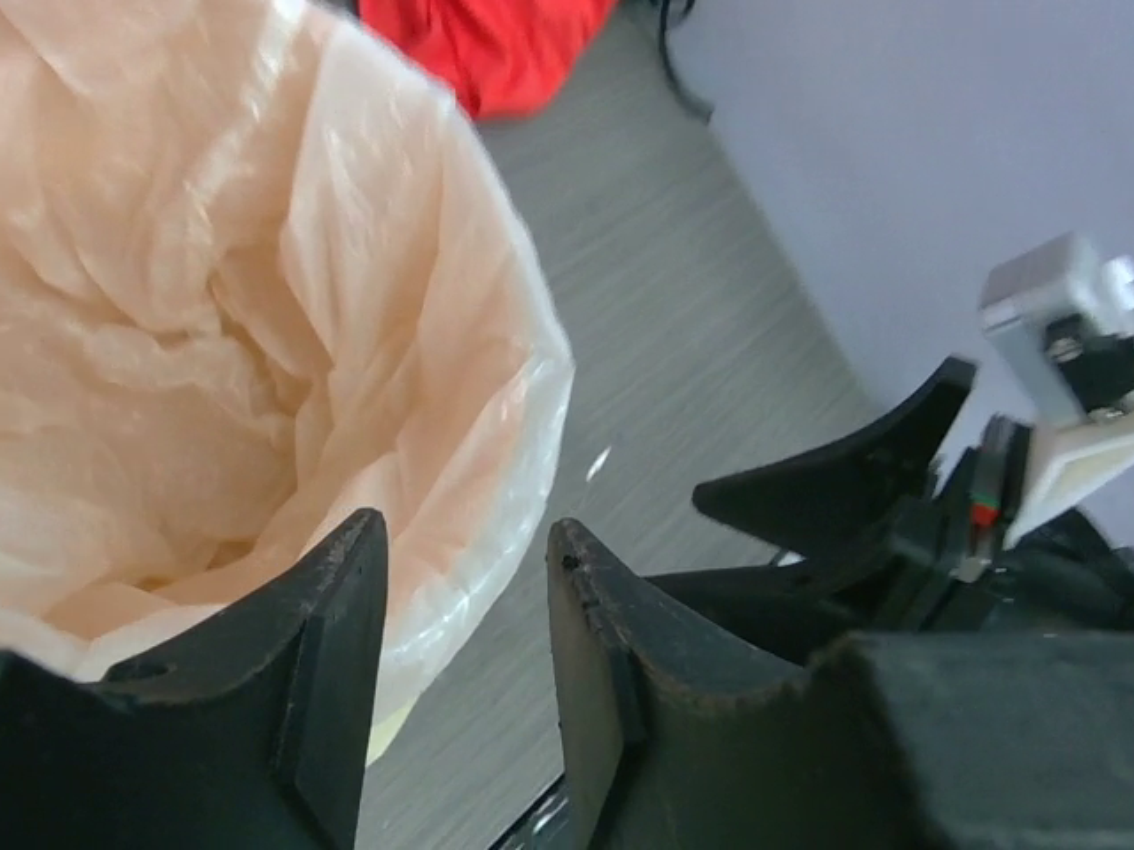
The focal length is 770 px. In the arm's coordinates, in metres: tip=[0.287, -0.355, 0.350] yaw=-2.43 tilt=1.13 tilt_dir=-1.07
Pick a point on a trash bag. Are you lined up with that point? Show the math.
Trash bag: at (140, 314)
Going straight down, the gripper lands at: (242, 571)
Gap right in the image ≈ -0.067 m
Gap up in the image ≈ 0.125 m
Image right, in the arm's axes = (cos(yaw), sin(yaw)) = (cos(-2.43), sin(-2.43)) = (-0.757, -0.653)
Image up, in the arm's axes = (-sin(yaw), cos(yaw)) = (0.653, -0.757)
Move = gap right × image right + gap up × image up = -0.067 × (-0.757, -0.653) + 0.125 × (0.653, -0.757) = (0.132, -0.051) m
Goal = tip + move = (0.287, -0.355) + (0.132, -0.051) = (0.419, -0.406) m
Distance to move = √(0.132² + (-0.051)²) = 0.142 m
Lined up (within 0.02 m)? 0.142 ≥ 0.02, so no
